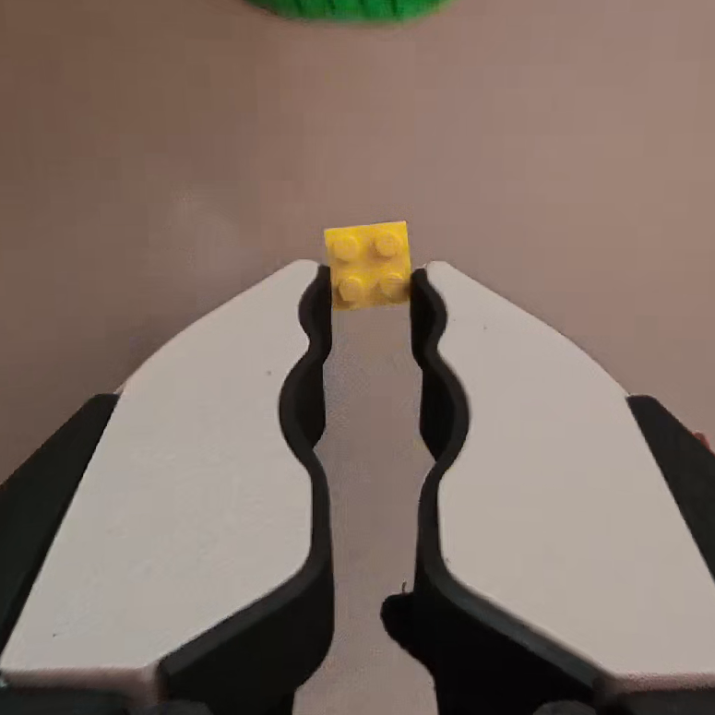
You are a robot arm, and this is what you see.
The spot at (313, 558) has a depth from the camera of 7.5 cm.
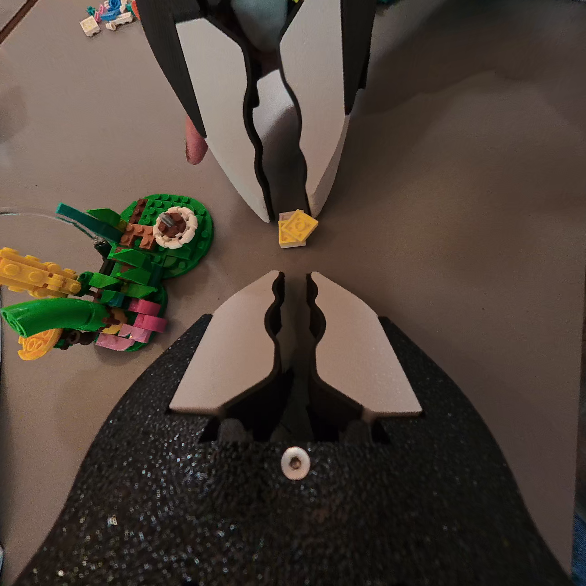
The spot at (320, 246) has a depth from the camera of 15.5 cm.
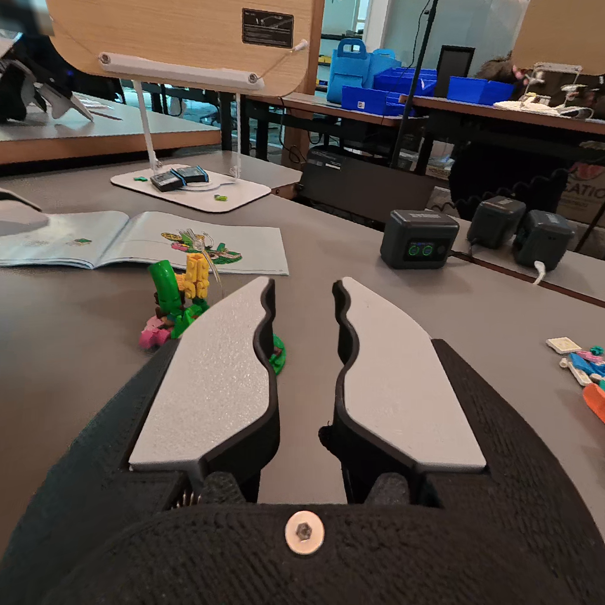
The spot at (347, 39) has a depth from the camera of 182.3 cm.
